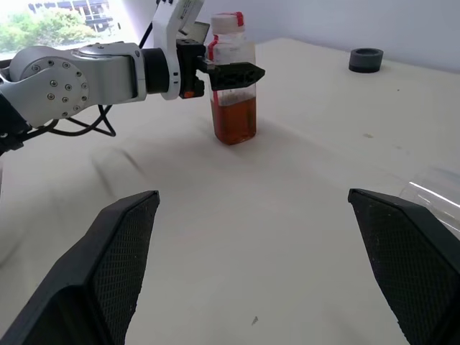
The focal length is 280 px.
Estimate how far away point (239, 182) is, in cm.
32.0
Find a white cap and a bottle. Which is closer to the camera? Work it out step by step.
White cap: at (226, 23), depth: about 30.6 cm
Bottle: at (233, 106), depth: about 35.4 cm
Compare the depths: 30.6 < 35.4
Answer: white cap
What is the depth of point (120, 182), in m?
0.34
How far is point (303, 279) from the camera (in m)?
0.21
